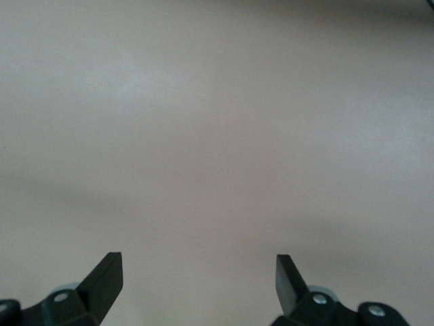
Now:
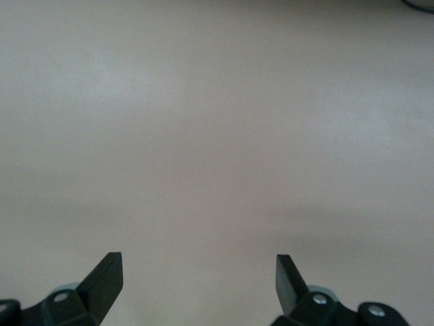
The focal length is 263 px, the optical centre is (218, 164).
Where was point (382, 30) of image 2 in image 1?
[417, 47]
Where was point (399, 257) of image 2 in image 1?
[420, 282]
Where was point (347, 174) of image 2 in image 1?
[370, 191]
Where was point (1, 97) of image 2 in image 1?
[32, 90]
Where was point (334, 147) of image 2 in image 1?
[358, 162]
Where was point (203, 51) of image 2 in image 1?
[232, 57]
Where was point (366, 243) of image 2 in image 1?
[385, 264]
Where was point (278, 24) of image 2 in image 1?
[310, 35]
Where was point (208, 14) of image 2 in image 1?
[240, 21]
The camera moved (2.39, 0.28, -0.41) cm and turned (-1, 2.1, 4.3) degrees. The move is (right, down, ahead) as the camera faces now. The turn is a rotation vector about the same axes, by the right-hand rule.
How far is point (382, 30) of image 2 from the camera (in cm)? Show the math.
Match in image 1: (417, 47)
Lens distortion: small
With the camera's turn undone = (417, 47) rotated by (1, -2.1, -4.3) degrees = (395, 31)
Parallax in x = 395 − 382 = 13 px
Pixels from centre = 395 − 218 = 177 px
Depth = (focal length × move right − pixels from centre × move ahead) ÷ parallax = (263 × 2.39 − 177 × (-0.41)) ÷ 13 = (628.57 − (-72.57)) ÷ 13 = 701.14 ÷ 13 = 53.9 cm
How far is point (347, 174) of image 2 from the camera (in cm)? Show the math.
Match in image 1: (370, 191)
Lens distortion: small
With the camera's turn undone = (370, 191) rotated by (1, -2.1, -4.3) degrees = (359, 175)
Parallax in x = 359 − 347 = 12 px
Pixels from centre = 359 − 218 = 141 px
Depth = (focal length × move right − pixels from centre × move ahead) ÷ parallax = (263 × 2.39 − 141 × (-0.41)) ÷ 12 = (628.57 − (-57.81)) ÷ 12 = 686.38 ÷ 12 = 57.2 cm
